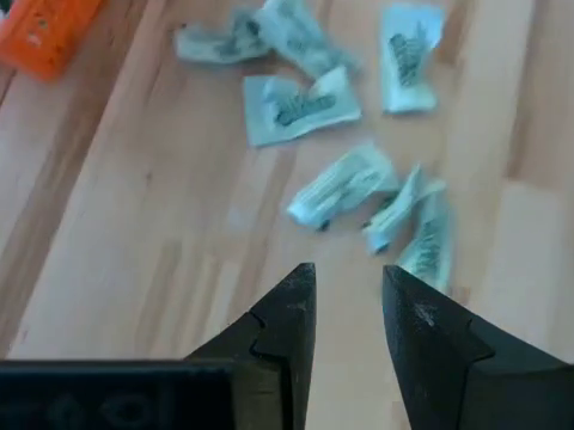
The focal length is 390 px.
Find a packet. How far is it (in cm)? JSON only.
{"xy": [287, 112], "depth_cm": 20.6}
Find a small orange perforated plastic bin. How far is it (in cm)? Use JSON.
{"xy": [35, 40], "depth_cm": 15.8}
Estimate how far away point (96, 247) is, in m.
0.182
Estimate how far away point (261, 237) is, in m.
0.198
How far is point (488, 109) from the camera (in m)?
0.236
